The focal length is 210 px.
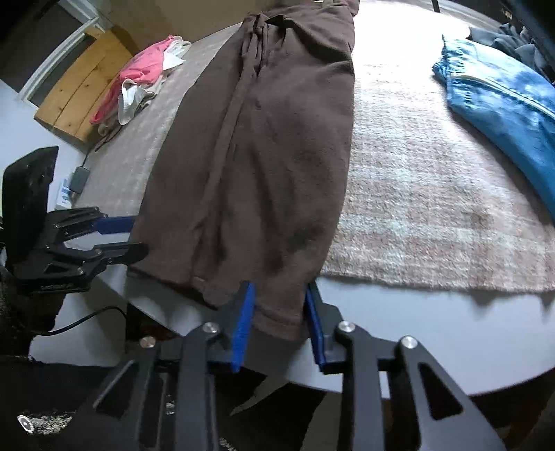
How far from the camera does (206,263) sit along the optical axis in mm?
144

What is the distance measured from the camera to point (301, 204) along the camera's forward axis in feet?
0.403

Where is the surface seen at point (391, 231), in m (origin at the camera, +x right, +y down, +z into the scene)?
(0.072, 0.000, 0.122)

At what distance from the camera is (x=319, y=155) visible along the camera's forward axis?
0.413 ft

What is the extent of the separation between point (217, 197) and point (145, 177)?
132 millimetres

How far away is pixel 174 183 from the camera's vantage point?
15.9 centimetres

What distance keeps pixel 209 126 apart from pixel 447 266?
8.35 inches

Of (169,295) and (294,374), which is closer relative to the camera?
(294,374)

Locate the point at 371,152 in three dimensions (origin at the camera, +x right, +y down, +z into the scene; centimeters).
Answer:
(6.7, -5.6, 13.5)

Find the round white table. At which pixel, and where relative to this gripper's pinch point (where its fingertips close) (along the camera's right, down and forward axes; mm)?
[434,323], offset (97, 21, -32)

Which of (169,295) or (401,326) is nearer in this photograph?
(401,326)

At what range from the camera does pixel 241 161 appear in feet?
0.486

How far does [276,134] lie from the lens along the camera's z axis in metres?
0.140

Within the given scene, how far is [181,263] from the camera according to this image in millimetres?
141

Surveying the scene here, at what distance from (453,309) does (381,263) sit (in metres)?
0.063

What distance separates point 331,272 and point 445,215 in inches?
3.50

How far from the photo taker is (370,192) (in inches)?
5.18
